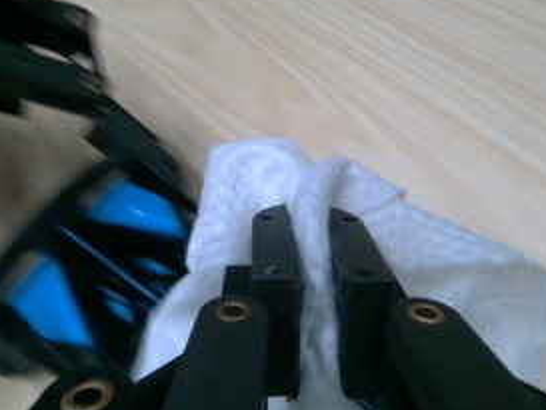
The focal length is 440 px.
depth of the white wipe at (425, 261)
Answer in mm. 98 mm
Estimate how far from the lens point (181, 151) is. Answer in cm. 18.6 cm
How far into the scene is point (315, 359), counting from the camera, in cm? 7.8 cm
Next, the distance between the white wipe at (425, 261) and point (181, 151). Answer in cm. 12.0 cm
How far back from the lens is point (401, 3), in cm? 21.8 cm
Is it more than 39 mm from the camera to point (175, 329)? Yes
